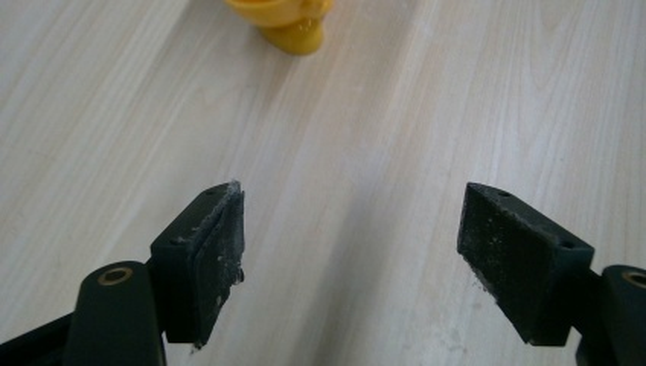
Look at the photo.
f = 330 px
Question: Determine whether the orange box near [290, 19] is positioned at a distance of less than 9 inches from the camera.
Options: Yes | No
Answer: Yes

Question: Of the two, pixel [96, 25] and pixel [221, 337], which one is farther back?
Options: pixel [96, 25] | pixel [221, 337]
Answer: pixel [96, 25]

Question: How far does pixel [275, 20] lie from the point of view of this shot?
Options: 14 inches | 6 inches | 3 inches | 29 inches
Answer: 6 inches

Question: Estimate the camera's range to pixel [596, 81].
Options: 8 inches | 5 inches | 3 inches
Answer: 8 inches

